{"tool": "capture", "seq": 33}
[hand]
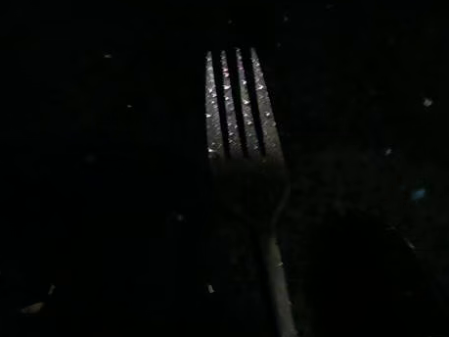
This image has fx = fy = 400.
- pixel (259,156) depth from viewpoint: 3.8 inches
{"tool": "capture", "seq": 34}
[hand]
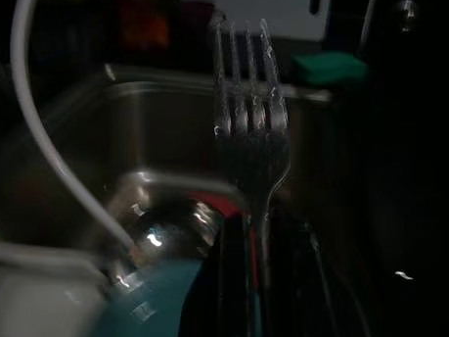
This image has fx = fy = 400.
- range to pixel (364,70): 24.6 inches
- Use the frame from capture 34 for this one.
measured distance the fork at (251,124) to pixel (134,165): 21.7 inches
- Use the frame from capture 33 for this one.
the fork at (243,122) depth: 4.0 inches
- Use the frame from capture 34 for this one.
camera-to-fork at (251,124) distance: 4.8 inches
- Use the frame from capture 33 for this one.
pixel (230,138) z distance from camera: 3.9 inches
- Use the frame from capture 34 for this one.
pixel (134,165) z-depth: 25.6 inches
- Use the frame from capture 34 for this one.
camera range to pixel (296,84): 24.3 inches
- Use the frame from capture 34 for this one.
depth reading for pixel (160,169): 26.5 inches
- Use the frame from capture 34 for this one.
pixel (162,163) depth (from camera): 26.4 inches
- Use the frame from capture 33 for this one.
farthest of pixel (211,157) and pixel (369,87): Pixel (369,87)
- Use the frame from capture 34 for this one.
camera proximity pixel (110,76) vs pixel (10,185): Pixel (10,185)
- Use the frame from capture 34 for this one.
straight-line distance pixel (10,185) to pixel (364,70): 20.6 inches
